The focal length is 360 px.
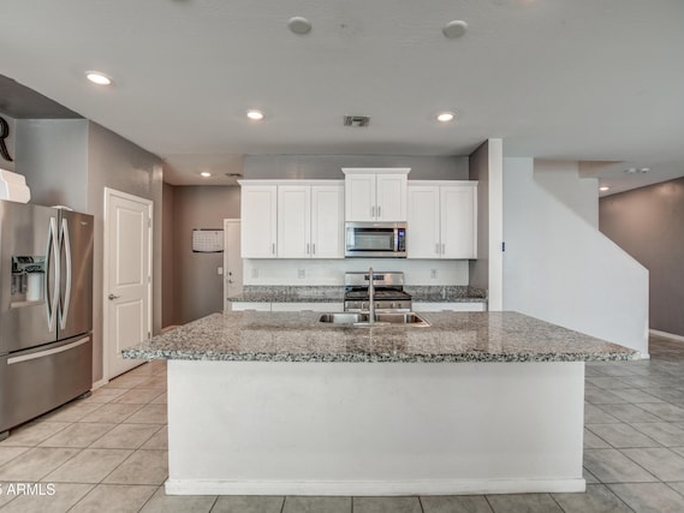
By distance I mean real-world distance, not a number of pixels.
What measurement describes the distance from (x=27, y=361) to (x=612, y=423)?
14.5 feet

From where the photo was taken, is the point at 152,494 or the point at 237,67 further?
the point at 237,67

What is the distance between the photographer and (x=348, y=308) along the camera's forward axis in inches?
159

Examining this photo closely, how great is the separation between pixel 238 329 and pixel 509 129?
123 inches

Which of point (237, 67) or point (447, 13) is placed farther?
point (237, 67)

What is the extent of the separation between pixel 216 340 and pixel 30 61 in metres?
2.25

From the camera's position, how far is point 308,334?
195 centimetres

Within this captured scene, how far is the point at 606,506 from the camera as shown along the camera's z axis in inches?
71.6

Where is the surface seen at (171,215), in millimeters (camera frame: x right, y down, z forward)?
(-3001, -721, 6531)

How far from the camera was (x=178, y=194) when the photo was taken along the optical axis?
6.60 m

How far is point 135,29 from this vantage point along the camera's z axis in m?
2.04

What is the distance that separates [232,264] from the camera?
6464 mm

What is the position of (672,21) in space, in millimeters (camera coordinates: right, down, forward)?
(1746, -1243, 1868)

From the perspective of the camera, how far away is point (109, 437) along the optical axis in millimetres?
2623

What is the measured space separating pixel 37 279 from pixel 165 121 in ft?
5.53

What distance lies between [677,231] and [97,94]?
297 inches

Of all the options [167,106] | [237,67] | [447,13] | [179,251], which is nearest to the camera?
[447,13]

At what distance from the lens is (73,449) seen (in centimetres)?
247

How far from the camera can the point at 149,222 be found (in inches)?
175

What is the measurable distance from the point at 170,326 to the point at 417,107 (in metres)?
5.56

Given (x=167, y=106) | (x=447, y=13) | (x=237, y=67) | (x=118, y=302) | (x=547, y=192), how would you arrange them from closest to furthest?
(x=447, y=13), (x=237, y=67), (x=167, y=106), (x=118, y=302), (x=547, y=192)

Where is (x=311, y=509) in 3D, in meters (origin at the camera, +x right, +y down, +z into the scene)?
(-0.15, 1.26, 1.82)

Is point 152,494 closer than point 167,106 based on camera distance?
Yes
